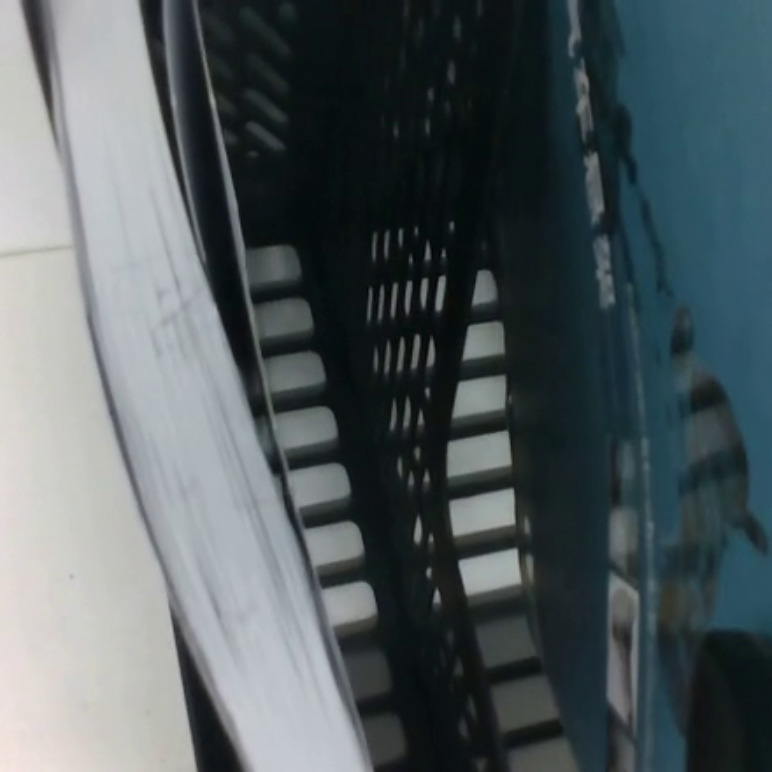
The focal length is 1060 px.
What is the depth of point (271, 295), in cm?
43.3
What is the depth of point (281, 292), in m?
0.433
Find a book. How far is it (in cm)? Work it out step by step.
Location: (250, 613)
Opposite edges: (121, 446), (248, 407)
Size in the image = √((248 - 121)² + (446 - 407)²) = 133 px
Actual size ≈ 2.0 cm
Depth = focal length × actual size / size in the image = 1060 × 2.0 / 133 = 15.9 cm
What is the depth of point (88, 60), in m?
0.172
